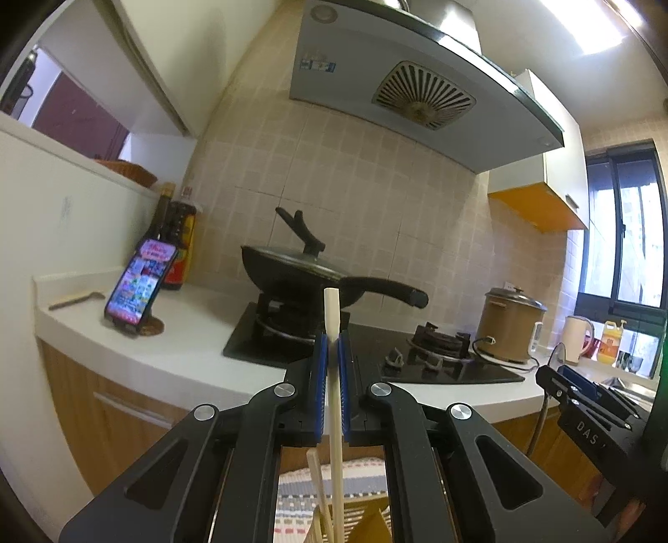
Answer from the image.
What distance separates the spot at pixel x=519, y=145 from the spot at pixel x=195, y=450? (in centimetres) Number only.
107.0

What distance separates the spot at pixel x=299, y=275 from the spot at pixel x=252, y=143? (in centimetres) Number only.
60.4

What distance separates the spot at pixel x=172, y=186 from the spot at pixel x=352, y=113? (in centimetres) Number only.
69.3

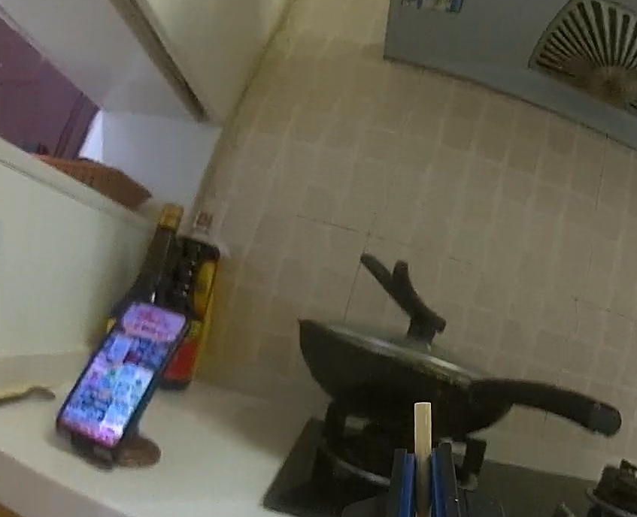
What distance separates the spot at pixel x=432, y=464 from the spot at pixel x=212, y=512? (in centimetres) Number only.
28.8

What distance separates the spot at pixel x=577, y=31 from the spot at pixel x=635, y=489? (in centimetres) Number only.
80.9

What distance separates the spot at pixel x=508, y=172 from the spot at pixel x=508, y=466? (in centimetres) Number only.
59.7

